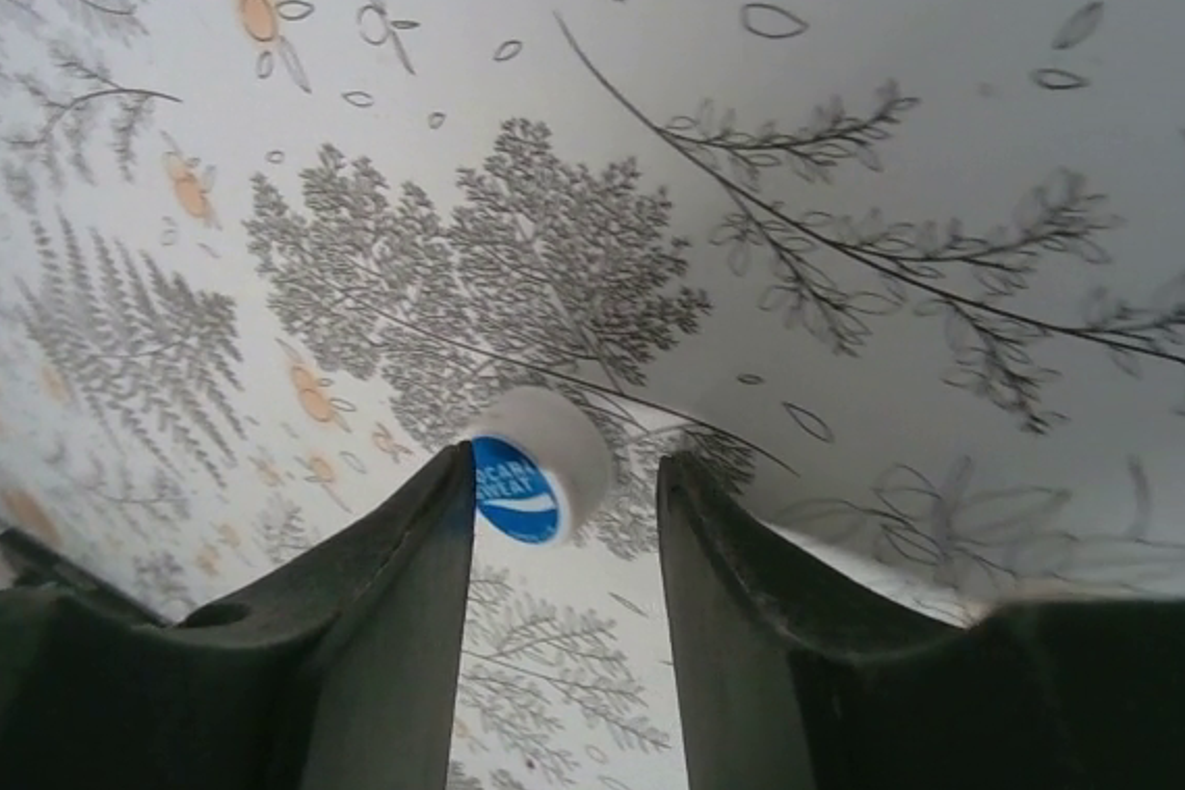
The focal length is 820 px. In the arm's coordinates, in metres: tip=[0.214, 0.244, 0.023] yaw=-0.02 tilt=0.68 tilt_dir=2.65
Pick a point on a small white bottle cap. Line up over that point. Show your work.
Small white bottle cap: pixel (541, 456)
Going straight down, the gripper lands at: (566, 469)
Offset right in the picture: about -0.005 m
Offset up in the picture: about 0.002 m
Picture right, in the arm's axes = (cos(yaw), sin(yaw)) = (cos(-0.02), sin(-0.02)) = (1.000, -0.020)
Picture up, in the arm's axes = (-sin(yaw), cos(yaw)) = (0.020, 1.000)
Move = offset right * picture right + offset up * picture up = -0.005 * (1.000, -0.020) + 0.002 * (0.020, 1.000) = (-0.005, 0.002) m
Target = tip + move = (0.214, 0.244) + (-0.005, 0.002) = (0.209, 0.246) m
Length of the move = sqrt((-0.005)^2 + 0.002^2) = 0.005 m
Lined up already (within 0.02 m)? 0.005 < 0.02, so yes
